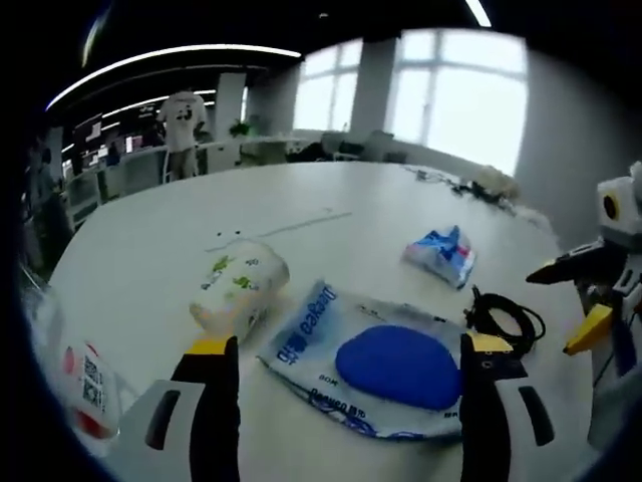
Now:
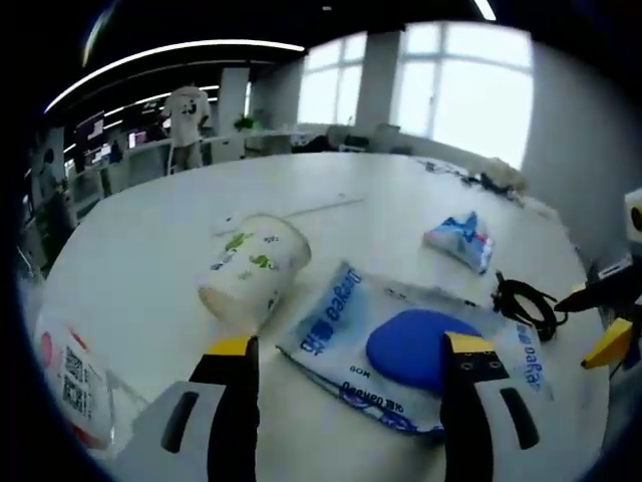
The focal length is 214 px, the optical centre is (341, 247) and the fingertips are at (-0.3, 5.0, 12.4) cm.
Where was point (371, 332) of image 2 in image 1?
[341, 346]
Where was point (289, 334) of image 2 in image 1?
[267, 345]
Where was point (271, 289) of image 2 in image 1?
[251, 307]
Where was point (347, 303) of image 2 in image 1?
[321, 319]
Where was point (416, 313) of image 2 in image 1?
[384, 329]
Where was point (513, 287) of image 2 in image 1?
[491, 301]
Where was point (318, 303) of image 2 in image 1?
[293, 319]
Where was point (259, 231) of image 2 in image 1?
[241, 255]
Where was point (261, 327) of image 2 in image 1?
[243, 341]
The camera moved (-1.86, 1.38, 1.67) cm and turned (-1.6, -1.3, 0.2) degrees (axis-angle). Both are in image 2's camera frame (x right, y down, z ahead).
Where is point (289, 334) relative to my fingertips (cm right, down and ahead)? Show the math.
Match in image 1: (267, 345)
Lens distortion: too large to triangulate
Depth by eye ≈ 13.3 cm
Right of the camera ≈ -3.6 cm
Down from the camera ≈ 5.9 cm
Offset = (right, down, depth) - fingertips = (-3.6, 5.9, 13.3) - (-0.3, 5.0, 12.4) = (-3.3, 0.9, 0.9) cm
Is that point where the fingertips would close? maybe
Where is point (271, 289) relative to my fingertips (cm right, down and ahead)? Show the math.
Match in image 1: (251, 307)
Lens distortion: too large to triangulate
Depth by eye ≈ 14.0 cm
Right of the camera ≈ -4.9 cm
Down from the camera ≈ 2.9 cm
Offset = (right, down, depth) - fingertips = (-4.9, 2.9, 14.0) - (-0.3, 5.0, 12.4) = (-4.6, -2.1, 1.6) cm
Is that point where the fingertips would close? no
